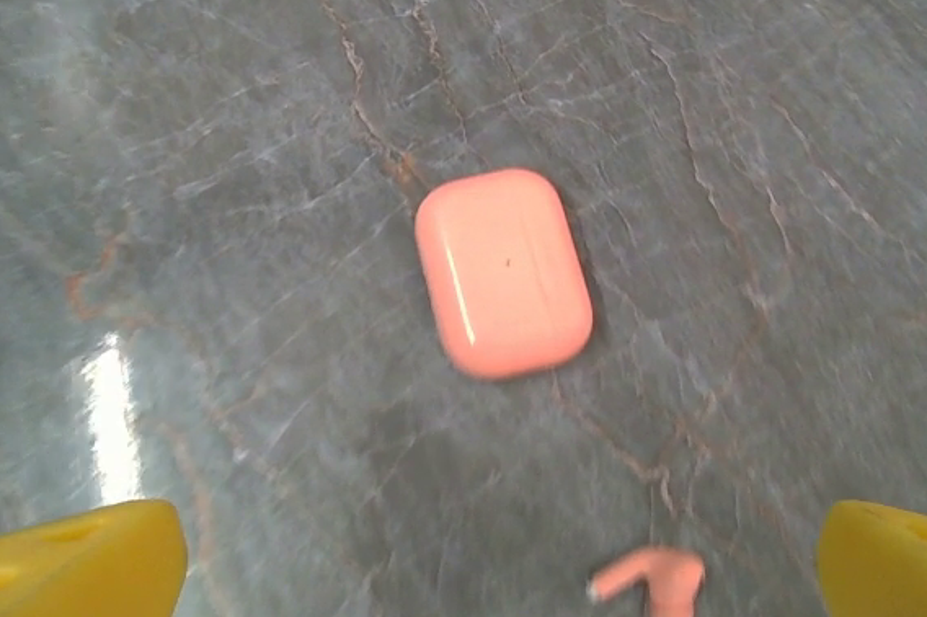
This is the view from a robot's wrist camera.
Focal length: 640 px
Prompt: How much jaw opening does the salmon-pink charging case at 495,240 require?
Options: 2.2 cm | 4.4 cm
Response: 4.4 cm

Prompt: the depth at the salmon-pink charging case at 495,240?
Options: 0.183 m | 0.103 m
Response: 0.183 m

